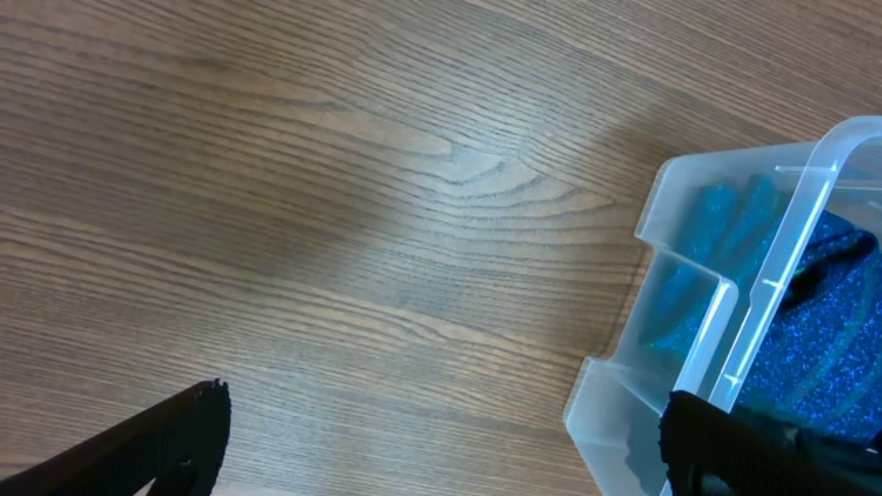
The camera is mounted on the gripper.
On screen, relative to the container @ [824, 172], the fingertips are lower.
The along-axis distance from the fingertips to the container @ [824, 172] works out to 126 mm.
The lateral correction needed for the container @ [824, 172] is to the right.
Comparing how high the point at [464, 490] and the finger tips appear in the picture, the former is lower.
